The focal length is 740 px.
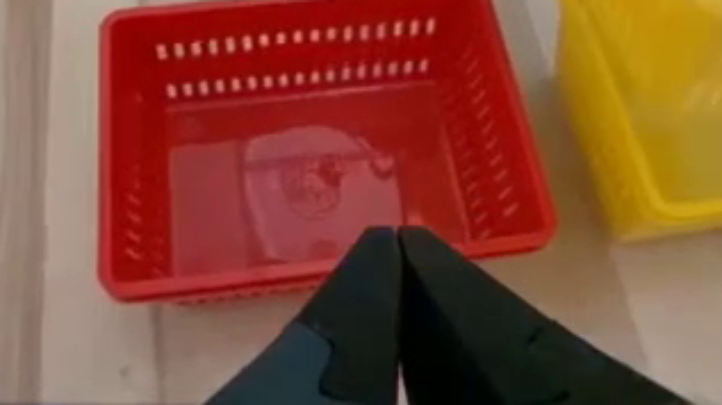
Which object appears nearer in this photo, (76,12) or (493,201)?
(493,201)

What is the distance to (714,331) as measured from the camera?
30.3 centimetres

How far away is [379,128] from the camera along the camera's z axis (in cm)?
32.6

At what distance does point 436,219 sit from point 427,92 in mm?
60

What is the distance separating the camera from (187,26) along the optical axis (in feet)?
0.922

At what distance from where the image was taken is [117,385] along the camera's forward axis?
0.282m

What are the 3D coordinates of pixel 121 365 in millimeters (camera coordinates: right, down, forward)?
(-90, 61, 285)

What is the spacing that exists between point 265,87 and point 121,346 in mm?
120

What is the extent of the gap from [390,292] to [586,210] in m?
0.254

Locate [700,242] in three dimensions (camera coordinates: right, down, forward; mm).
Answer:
(140, 16, 318)

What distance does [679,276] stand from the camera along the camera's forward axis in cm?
31.2

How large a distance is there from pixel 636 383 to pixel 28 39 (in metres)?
0.340

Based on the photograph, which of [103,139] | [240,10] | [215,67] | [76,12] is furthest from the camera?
[76,12]

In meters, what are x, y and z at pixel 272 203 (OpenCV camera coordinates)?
(-0.037, 0.000, 0.310)

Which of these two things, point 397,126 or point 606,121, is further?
point 397,126

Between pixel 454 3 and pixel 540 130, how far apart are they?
7.6cm

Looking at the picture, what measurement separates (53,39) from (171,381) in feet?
0.559

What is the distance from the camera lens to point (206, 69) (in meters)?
0.304

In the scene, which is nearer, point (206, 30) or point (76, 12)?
point (206, 30)

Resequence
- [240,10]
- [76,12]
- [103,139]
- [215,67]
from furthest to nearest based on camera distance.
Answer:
[76,12] > [215,67] > [240,10] > [103,139]

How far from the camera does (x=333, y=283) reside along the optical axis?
0.086 meters

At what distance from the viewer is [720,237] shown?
0.320 metres

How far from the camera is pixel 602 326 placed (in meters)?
0.302
